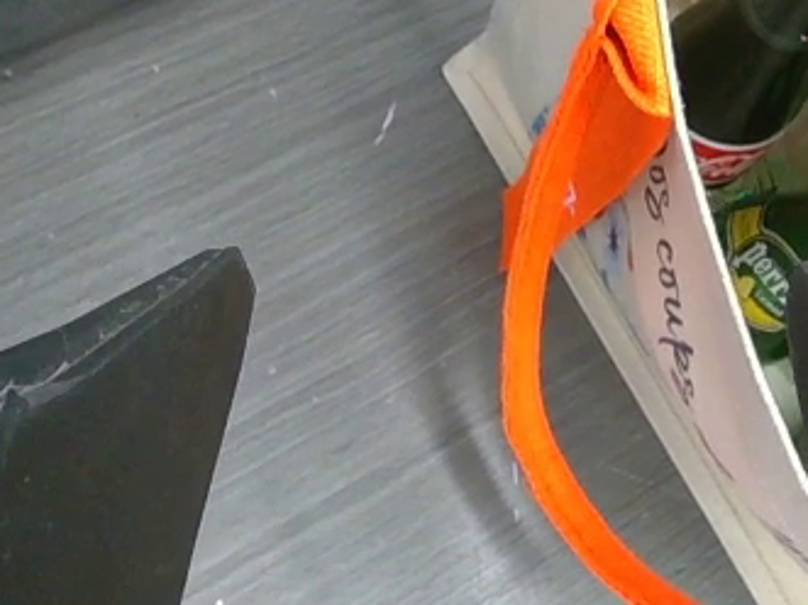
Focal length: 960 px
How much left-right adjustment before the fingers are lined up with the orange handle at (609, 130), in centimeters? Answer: Roughly 2.2 cm to the right for the orange handle at (609, 130).
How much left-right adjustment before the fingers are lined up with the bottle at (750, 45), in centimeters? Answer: Roughly 6.9 cm to the right for the bottle at (750, 45).
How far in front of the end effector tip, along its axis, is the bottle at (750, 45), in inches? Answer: The bottle at (750, 45) is 5.2 in ahead.
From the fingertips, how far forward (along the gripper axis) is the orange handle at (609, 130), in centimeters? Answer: Close to 8.4 cm.
